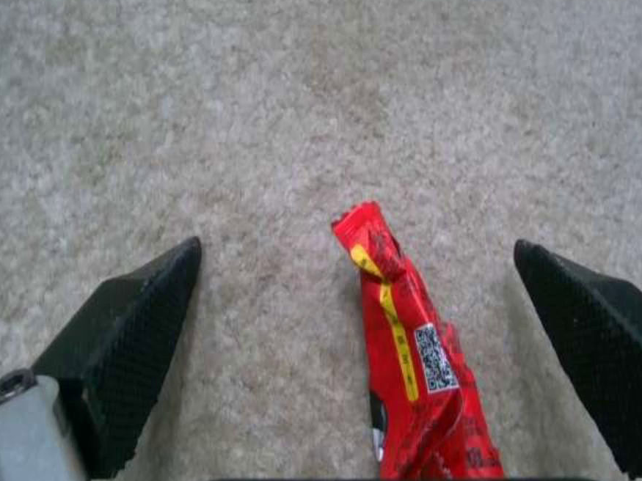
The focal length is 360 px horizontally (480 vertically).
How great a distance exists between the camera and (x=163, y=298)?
0.322 ft

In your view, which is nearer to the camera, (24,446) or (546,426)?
(24,446)

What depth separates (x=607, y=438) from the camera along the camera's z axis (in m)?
0.081

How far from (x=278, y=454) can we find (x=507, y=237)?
11.1 cm

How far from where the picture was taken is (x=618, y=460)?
0.078m

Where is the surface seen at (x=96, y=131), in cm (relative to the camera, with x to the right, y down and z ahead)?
(-9.5, -3.5, 15.4)

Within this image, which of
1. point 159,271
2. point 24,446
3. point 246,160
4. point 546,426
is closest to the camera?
point 24,446

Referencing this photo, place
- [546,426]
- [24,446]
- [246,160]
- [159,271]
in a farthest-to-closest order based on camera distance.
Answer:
[246,160] → [546,426] → [159,271] → [24,446]

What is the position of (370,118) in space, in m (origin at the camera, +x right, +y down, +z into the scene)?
(0.023, -0.042, 0.167)

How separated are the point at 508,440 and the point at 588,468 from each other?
0.090ft

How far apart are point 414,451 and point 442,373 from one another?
0.054 ft

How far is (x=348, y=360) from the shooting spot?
5.01 inches

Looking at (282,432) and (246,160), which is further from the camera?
(246,160)

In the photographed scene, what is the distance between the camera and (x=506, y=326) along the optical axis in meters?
0.135

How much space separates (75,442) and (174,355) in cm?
5.6

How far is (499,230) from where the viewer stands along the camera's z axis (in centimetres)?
14.9

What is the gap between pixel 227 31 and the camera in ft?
0.594

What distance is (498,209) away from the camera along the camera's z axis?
6.04 inches

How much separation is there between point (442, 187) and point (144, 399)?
0.413 feet

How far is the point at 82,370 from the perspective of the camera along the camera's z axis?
6.9 centimetres

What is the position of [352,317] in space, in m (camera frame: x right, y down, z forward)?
(0.012, 0.021, 0.133)

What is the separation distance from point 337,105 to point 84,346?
126mm

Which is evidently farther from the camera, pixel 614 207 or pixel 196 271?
pixel 614 207
